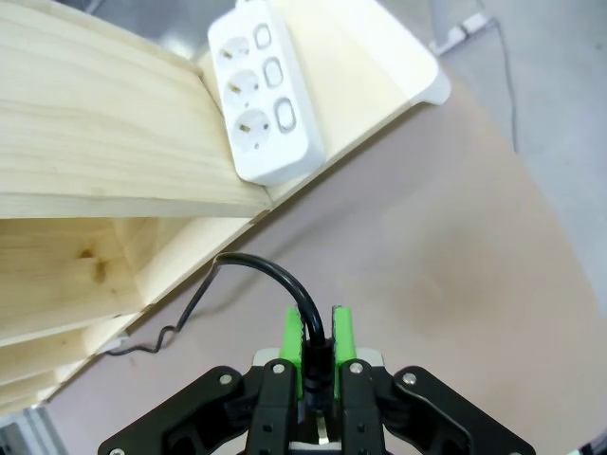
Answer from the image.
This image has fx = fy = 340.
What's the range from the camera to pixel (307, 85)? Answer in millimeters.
About 296 mm

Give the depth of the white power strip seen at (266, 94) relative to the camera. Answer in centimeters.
About 26.9 cm

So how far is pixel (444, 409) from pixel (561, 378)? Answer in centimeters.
About 29.1 cm

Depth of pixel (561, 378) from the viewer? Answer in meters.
About 0.252 m

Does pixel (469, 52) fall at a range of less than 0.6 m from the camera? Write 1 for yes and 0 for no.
0

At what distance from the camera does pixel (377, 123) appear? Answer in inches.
About 10.7 in

